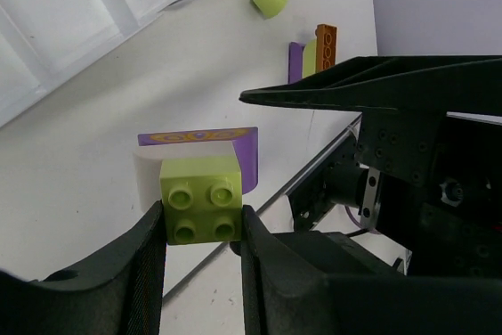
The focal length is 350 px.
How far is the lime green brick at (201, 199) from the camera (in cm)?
14.0
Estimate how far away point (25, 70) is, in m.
0.246
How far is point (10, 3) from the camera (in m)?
0.234
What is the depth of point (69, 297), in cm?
4.6
